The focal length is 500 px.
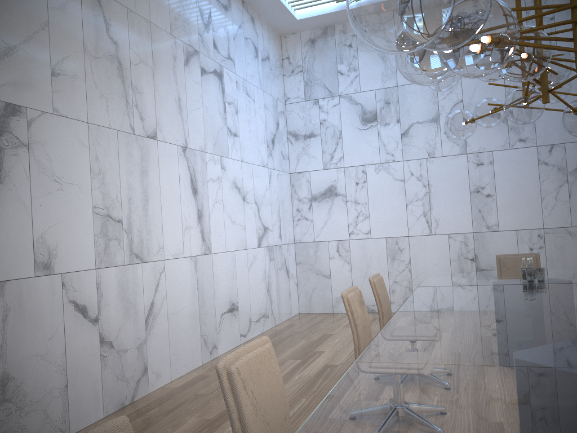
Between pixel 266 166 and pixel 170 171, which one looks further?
pixel 266 166

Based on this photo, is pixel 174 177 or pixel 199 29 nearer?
pixel 174 177

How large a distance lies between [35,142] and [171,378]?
8.87 ft

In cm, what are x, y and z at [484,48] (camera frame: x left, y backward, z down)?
(-67, -170, -57)

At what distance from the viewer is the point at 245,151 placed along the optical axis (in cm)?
726

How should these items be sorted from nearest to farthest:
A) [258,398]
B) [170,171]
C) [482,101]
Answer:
[258,398] < [482,101] < [170,171]

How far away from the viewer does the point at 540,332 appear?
104 inches

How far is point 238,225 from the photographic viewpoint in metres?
6.84

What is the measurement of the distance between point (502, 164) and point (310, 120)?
10.6 ft

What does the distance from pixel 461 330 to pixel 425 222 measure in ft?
18.0

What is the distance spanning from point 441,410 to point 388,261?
6.80m

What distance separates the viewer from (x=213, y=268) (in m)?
6.11

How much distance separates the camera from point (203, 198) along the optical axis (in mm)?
6011

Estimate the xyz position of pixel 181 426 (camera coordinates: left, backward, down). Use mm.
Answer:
(831, -3891, 1634)

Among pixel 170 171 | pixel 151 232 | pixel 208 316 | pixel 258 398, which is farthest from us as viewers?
pixel 208 316

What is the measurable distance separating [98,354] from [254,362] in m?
2.66

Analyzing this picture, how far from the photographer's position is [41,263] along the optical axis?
12.2ft

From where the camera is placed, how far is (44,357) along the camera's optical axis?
12.1 feet

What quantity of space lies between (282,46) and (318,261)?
12.9 ft

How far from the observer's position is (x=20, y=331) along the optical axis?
3503mm

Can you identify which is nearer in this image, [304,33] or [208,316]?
[208,316]

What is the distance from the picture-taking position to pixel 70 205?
402cm

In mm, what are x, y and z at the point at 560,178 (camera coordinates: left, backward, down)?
(-4067, -7460, -568)
